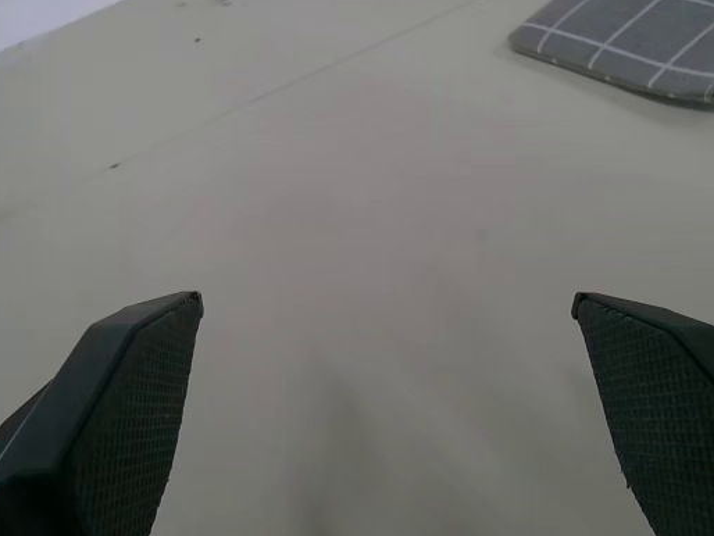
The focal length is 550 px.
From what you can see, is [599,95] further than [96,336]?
Yes

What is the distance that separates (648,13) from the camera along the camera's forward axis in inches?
10.97

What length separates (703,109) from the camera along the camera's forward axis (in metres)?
0.230

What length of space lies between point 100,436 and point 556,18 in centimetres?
32.2

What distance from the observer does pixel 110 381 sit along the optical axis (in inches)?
2.50

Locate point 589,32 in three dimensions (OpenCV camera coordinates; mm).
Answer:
(121, -123, 287)

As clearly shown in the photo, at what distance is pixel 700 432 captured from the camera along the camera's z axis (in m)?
0.069

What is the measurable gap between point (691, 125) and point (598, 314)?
172mm

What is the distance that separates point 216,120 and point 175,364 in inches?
12.45

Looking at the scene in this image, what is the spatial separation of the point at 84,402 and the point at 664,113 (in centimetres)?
25.3

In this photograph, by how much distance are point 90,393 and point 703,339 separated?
0.257 feet

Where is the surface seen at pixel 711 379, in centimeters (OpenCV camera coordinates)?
(4.3, 1.4, 6.8)

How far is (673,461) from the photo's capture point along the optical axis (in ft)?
0.244

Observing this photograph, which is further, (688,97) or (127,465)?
(688,97)

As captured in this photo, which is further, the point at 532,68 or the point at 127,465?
the point at 532,68

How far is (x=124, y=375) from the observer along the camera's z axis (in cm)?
6.7

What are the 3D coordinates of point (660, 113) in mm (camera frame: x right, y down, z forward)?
(130, -67, 237)

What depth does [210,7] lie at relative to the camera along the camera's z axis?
54.2 centimetres

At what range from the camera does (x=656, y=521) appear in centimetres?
7.8

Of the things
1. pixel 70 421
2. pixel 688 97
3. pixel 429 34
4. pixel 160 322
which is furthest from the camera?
pixel 429 34

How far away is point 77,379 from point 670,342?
0.077 meters

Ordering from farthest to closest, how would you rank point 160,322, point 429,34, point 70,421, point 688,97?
point 429,34 > point 688,97 > point 160,322 > point 70,421

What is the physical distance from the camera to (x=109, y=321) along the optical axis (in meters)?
0.078
